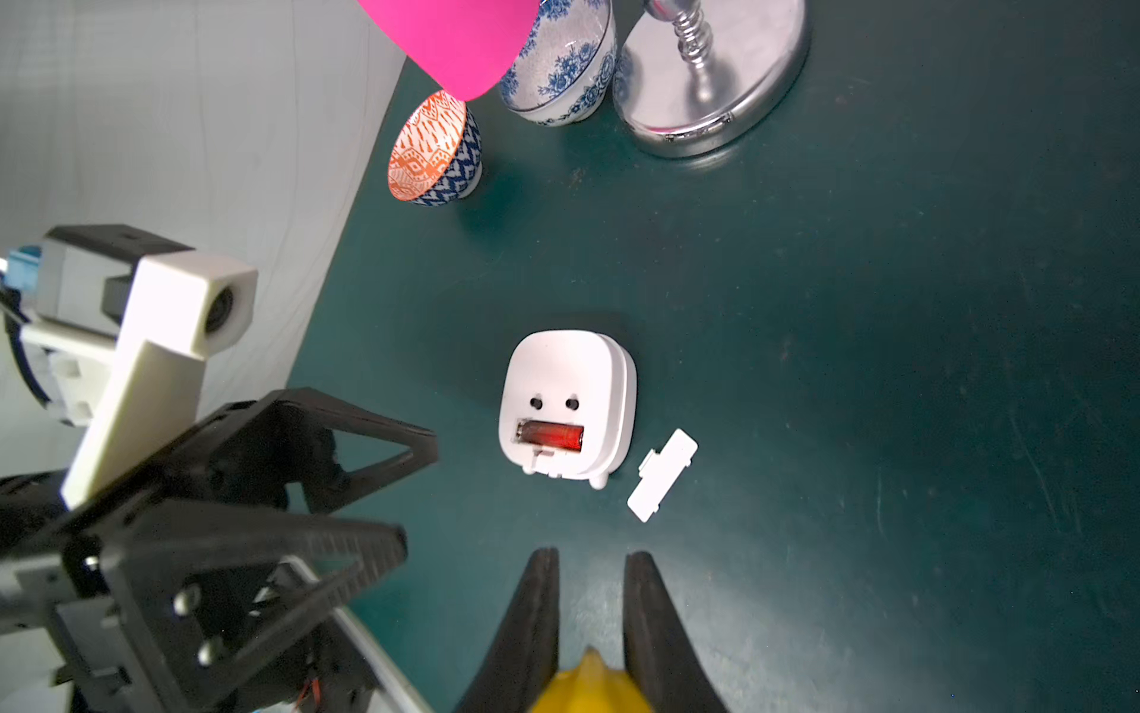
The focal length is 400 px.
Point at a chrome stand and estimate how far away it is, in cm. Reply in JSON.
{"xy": [709, 80], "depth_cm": 29.3}
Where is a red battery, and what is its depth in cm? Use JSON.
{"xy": [552, 436], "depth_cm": 26.5}
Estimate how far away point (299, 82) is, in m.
0.530
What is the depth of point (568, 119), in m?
0.361
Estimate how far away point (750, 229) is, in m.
0.272
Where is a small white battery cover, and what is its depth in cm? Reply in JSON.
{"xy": [663, 475], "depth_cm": 25.7}
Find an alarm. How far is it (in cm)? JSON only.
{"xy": [567, 395], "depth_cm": 26.5}
